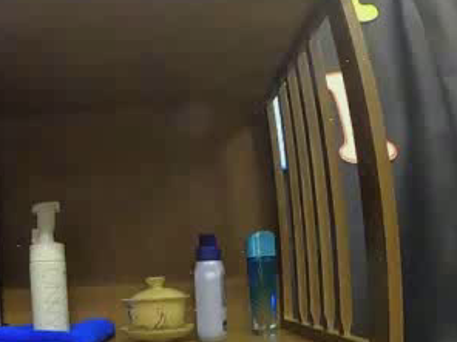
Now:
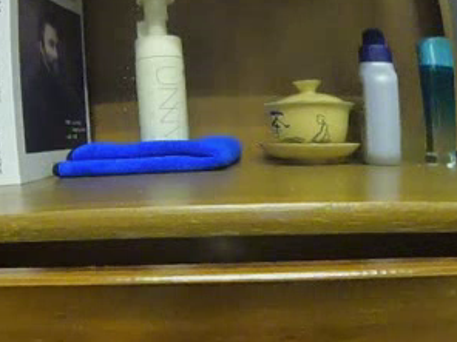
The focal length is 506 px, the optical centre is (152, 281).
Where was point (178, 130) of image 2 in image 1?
[59, 318]
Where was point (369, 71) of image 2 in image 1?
[201, 269]
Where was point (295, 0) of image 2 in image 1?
[160, 200]
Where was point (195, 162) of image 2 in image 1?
out of view
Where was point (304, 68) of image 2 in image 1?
[164, 257]
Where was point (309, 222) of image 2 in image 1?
out of view
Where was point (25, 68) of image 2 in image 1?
out of view
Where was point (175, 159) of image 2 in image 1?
out of view
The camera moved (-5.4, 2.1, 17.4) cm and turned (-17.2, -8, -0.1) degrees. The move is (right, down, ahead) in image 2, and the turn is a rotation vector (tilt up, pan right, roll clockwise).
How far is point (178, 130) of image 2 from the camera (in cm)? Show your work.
In image 1: (59, 318)
Lens distortion: too large to triangulate
Estimated depth ≈ 44.3 cm
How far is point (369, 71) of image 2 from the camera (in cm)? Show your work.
In image 1: (201, 269)
Lens distortion: too large to triangulate
Estimated depth ≈ 38.3 cm
